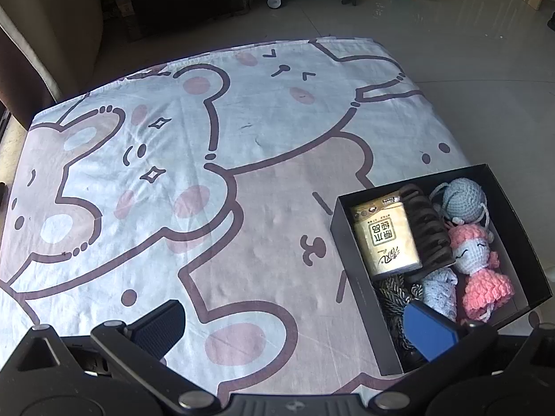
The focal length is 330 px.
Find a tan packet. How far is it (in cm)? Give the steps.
Pixel: (382, 231)
Edges: (358, 245), (410, 229)
Apparent span = sqrt((410 - 358)**2 + (245 - 229)**2) = 54 px
Physical span ~ 5.2 cm
Depth = focal length * physical span / apparent span = 330 * 5.2 / 54 = 31.8 cm
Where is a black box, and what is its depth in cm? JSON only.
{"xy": [521, 266], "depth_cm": 31.9}
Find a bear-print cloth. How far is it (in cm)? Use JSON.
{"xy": [192, 181], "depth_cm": 41.1}
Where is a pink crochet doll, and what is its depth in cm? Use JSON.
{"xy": [489, 290], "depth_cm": 29.0}
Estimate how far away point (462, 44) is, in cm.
90.1
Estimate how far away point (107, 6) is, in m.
0.832
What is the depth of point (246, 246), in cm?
37.1
